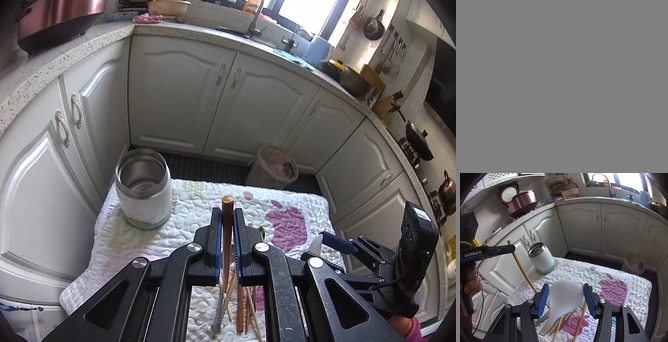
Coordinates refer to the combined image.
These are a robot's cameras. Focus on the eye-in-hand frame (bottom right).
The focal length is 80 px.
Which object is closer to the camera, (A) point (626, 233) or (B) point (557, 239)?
(A) point (626, 233)

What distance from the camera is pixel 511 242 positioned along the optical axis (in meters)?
0.429

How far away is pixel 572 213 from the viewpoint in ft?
2.231

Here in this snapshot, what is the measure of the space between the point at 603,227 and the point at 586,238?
23.9 cm

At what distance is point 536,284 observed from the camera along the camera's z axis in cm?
34.4

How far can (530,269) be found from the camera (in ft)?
1.393

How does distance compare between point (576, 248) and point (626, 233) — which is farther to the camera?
point (576, 248)

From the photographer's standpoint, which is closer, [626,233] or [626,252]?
[626,233]

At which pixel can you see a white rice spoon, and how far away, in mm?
(564, 298), 111 mm

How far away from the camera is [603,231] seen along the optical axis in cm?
67.8

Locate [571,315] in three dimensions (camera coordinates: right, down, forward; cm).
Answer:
(2.3, 17.0, 23.1)

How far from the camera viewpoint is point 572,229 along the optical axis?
0.840 meters

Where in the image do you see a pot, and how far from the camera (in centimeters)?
[522, 203], 42.6 centimeters

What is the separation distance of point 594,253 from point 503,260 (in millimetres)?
949

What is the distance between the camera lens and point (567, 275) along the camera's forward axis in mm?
340

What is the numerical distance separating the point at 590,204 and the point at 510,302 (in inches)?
35.41

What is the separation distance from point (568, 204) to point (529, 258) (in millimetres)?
650

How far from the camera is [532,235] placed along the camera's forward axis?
1.860ft

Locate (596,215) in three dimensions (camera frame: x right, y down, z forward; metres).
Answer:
(0.288, -0.450, 0.585)
